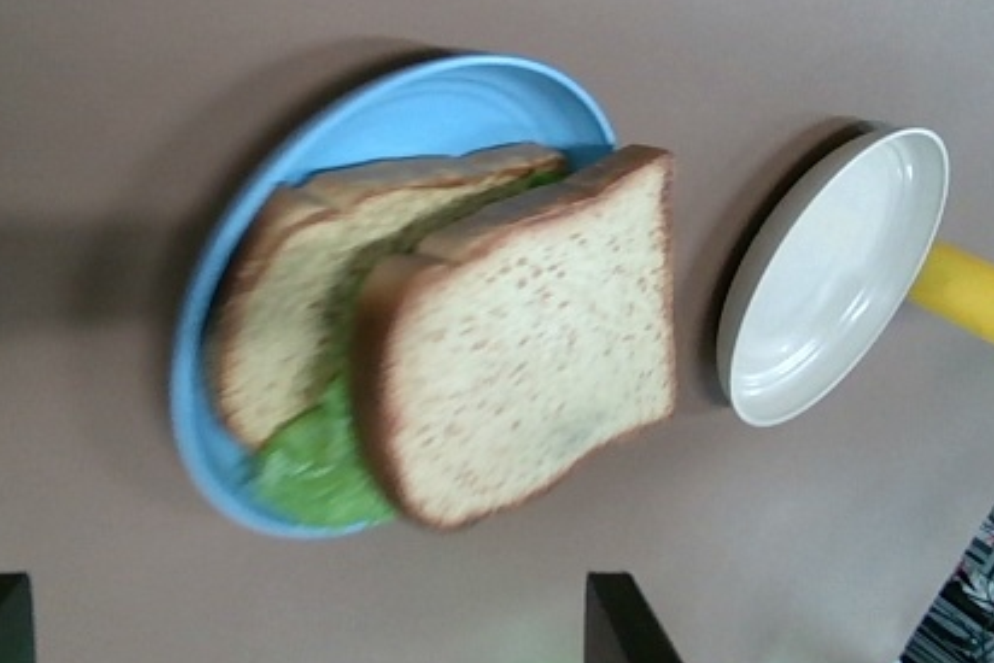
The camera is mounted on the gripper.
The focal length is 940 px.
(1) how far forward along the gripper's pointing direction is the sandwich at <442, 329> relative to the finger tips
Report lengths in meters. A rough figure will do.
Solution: about 0.12m
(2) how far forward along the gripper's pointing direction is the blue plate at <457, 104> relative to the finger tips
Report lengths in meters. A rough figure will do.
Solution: about 0.17m
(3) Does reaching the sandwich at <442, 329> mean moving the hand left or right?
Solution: right
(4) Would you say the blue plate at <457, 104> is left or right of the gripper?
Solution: right
